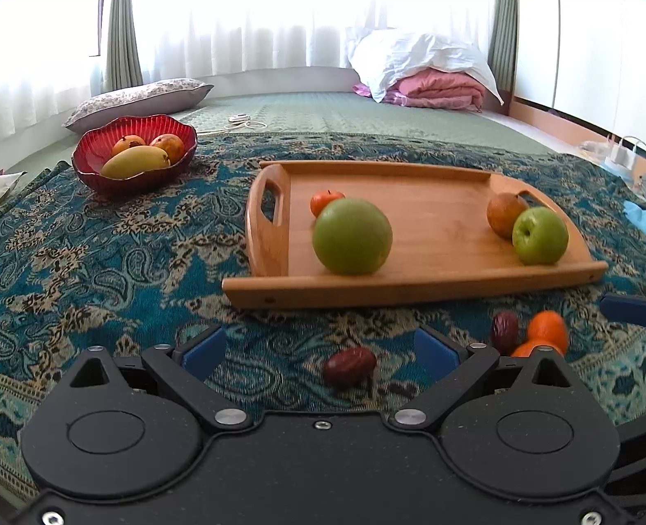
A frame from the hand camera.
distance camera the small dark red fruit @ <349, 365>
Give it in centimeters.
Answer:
15.9 cm or so.
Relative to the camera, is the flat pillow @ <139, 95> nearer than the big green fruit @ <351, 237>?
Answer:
No
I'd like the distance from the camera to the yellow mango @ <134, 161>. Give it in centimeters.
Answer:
36.2 cm from the camera.
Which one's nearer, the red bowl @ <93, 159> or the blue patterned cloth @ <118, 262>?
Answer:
Should be the blue patterned cloth.
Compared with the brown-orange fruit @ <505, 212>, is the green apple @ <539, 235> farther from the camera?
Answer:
No
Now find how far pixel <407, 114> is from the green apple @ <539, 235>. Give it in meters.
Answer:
It comes to 0.971 m.
